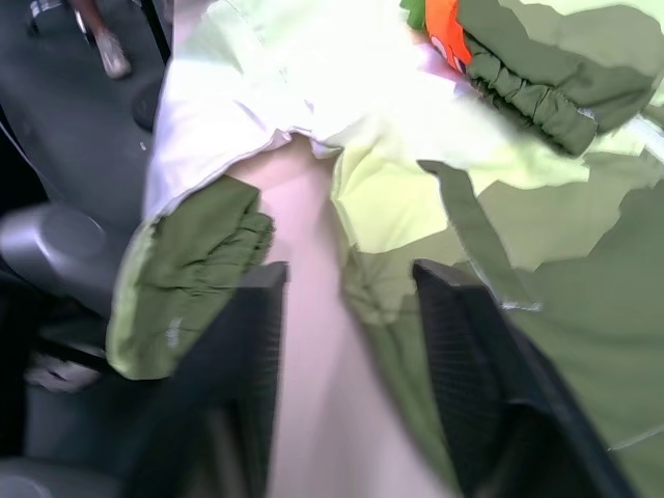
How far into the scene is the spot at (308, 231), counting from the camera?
Approximately 8.3 in.

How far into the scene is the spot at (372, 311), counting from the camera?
Approximately 6.5 in.

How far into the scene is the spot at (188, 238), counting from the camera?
Approximately 8.0 in.

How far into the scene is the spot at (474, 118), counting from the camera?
Approximately 9.2 in.

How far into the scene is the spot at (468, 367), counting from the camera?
Approximately 2.7 in.

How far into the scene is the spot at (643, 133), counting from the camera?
Approximately 9.1 in.

